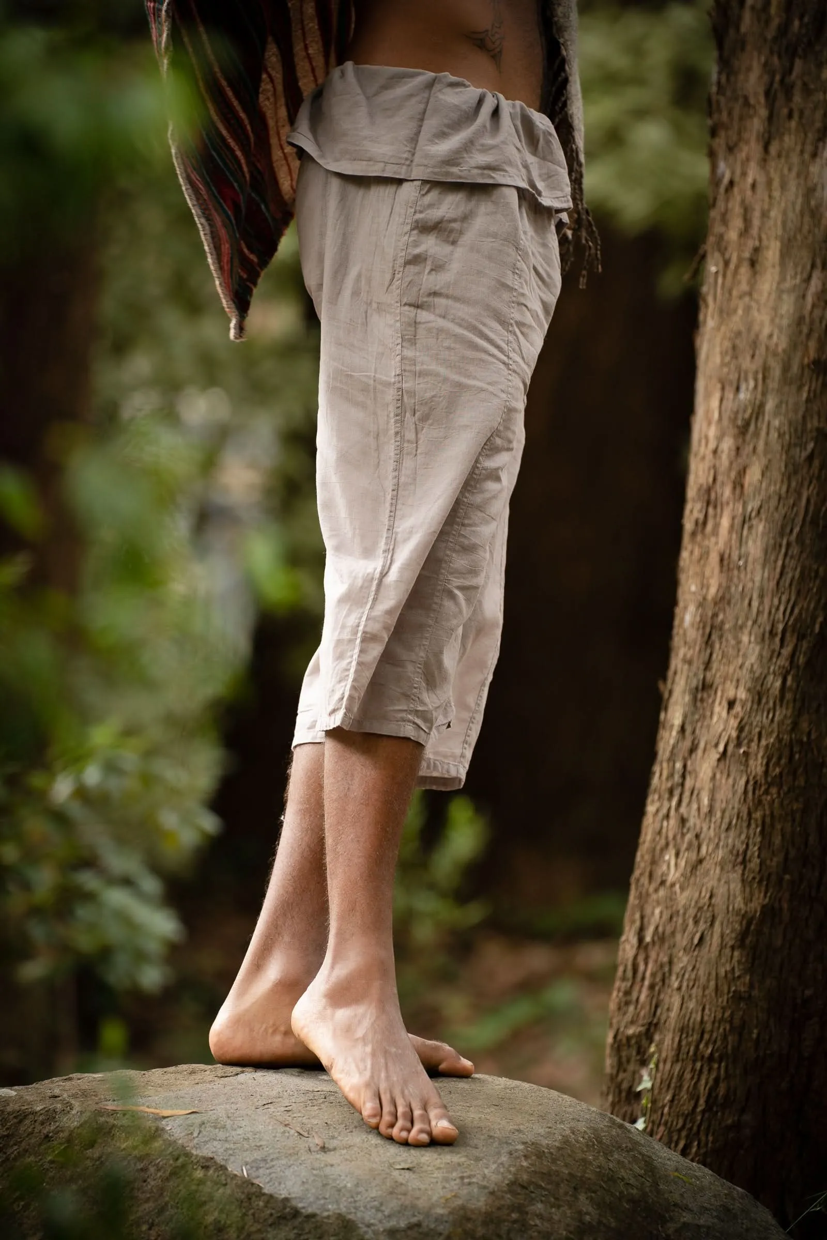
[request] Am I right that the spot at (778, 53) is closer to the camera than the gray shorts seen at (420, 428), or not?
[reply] Nope.
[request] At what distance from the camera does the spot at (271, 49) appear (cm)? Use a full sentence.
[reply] Relative to the camera, the spot at (271, 49) sits at a depth of 181.6 centimeters.
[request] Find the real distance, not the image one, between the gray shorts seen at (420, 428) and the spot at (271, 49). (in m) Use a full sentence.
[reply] The distance of the gray shorts seen at (420, 428) from the spot at (271, 49) is about 0.468 meters.
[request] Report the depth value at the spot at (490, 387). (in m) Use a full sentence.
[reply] The spot at (490, 387) has a depth from the camera of 1.684 meters.
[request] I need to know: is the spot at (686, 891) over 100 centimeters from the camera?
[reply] Yep.
